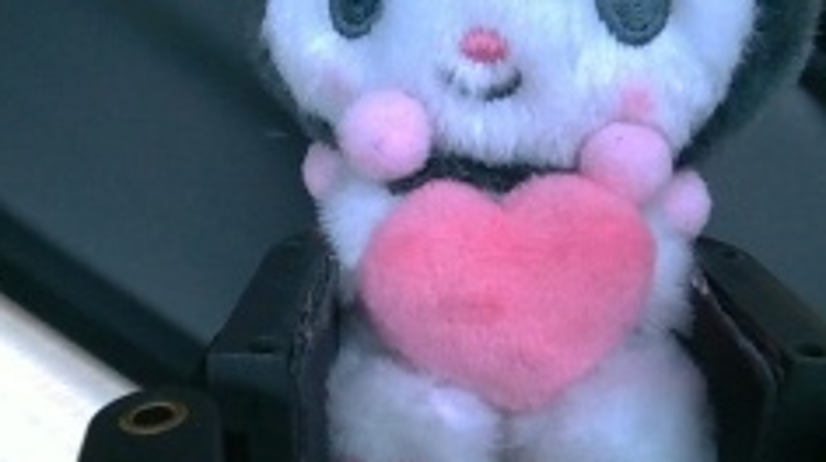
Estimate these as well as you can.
In the image, is the plush toy at (540,1) down or up with respect to the pink heart at (505,285)?
Up.
Is the measured width of the pink heart at (505,285) above 1 cm? Reply YES or NO.
YES.
